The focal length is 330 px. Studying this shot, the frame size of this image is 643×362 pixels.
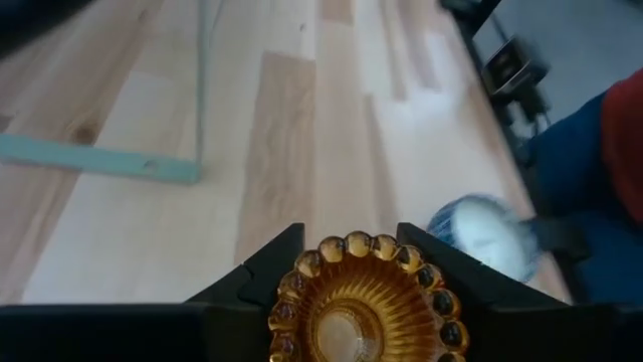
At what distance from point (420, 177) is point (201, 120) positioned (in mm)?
186

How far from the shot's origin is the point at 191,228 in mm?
194

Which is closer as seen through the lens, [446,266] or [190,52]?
[446,266]

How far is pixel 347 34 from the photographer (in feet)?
1.272

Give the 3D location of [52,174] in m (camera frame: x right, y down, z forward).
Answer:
(-0.156, -0.006, 0.186)

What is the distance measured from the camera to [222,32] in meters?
0.312

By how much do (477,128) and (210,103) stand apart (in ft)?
0.919

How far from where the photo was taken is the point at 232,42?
0.308 meters

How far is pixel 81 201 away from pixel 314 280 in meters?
0.173

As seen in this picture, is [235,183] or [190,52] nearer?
[235,183]

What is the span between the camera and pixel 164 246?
183 millimetres

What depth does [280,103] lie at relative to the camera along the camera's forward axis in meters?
0.282

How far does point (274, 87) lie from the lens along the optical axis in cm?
29.1

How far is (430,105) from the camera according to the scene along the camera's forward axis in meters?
0.356

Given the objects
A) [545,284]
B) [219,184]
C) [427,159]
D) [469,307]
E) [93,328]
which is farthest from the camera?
[427,159]

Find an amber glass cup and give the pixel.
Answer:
(358, 301)

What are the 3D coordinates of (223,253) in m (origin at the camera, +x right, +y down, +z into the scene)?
(-0.059, 0.041, 0.191)

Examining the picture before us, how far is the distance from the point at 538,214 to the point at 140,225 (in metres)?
0.331
